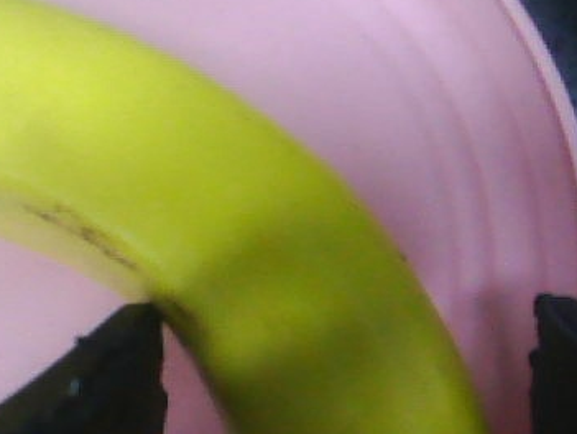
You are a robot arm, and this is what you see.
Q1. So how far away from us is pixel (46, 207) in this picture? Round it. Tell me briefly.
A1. Estimated at 12 cm.

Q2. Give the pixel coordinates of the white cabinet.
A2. This photo doesn't show any white cabinet.

